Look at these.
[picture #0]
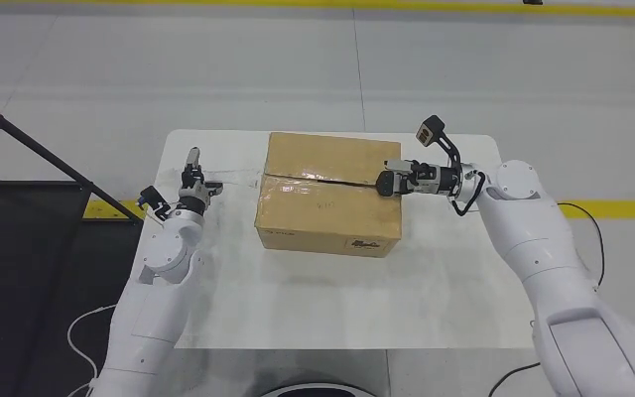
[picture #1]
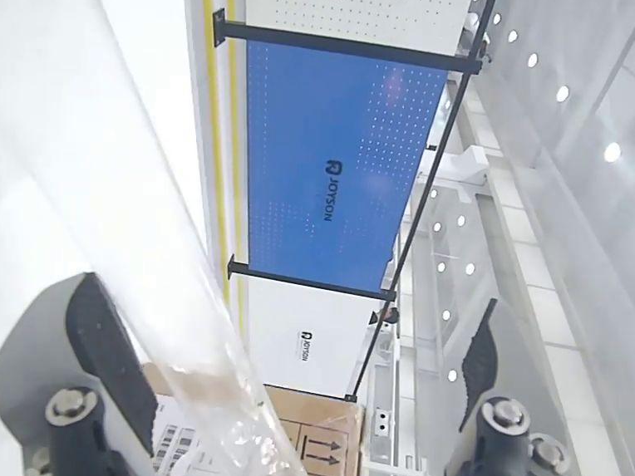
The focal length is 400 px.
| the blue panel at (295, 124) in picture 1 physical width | 2.9 ft |
